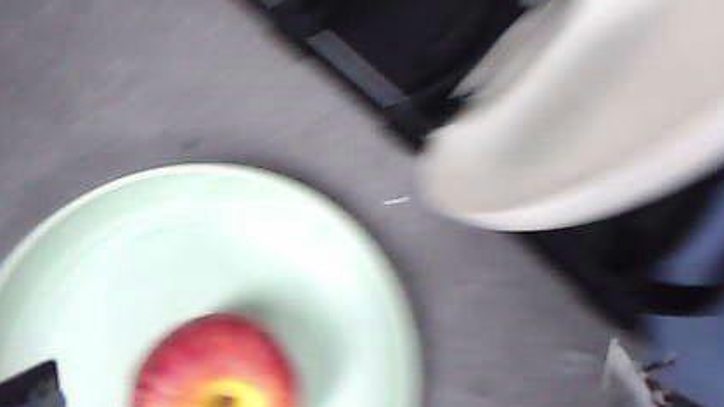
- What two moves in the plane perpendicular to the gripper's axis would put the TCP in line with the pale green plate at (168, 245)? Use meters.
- In the gripper frame, pointing the fingers straight at the pale green plate at (168, 245) calls for a shift of 0.083 meters left and 0.068 meters down.
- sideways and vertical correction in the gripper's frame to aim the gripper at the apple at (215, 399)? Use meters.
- To line the gripper up with the apple at (215, 399) in its own frame, it should move 0.050 meters left and 0.101 meters down.
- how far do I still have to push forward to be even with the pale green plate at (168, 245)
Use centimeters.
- The pale green plate at (168, 245) is 23.2 centimeters ahead.
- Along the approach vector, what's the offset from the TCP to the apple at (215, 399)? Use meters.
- 0.149 meters.
